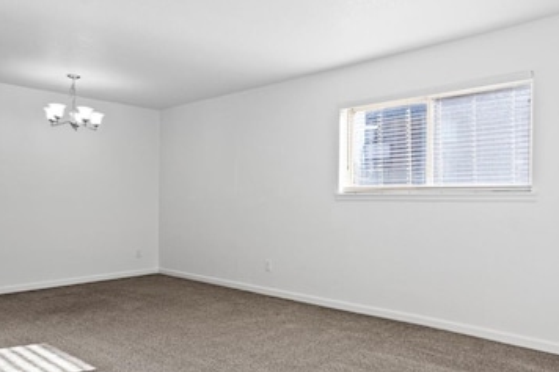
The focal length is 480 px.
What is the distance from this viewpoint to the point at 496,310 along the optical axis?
3.58 metres

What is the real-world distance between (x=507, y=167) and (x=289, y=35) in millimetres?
2036

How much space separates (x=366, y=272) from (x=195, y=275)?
9.42ft

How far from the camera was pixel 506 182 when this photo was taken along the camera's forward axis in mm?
3660

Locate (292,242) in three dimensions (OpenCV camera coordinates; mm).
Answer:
(163, 625, 5270)

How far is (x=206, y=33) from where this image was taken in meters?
4.00

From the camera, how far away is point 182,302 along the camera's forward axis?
519 centimetres

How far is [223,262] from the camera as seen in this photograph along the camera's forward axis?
6160mm

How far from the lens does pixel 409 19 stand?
3514 mm

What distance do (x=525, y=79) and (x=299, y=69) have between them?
2.23 metres

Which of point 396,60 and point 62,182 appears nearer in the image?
point 396,60

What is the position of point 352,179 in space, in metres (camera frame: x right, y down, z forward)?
(0.76, -0.06, 4.86)

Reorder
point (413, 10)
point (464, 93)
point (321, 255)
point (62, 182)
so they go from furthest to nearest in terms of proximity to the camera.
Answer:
1. point (62, 182)
2. point (321, 255)
3. point (464, 93)
4. point (413, 10)

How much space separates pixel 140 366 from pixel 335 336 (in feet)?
4.88

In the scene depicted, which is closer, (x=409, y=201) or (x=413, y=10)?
(x=413, y=10)

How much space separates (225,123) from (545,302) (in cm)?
423

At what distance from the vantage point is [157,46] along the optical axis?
4.35 metres

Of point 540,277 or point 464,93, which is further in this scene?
point 464,93

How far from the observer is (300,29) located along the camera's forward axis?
3.80 metres

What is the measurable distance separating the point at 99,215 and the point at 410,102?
4426 mm

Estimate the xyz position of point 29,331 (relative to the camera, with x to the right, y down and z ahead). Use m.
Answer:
(-2.05, 1.21, 4.12)

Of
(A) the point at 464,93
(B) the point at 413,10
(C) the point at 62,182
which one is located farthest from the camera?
(C) the point at 62,182

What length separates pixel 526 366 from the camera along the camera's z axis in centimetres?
301
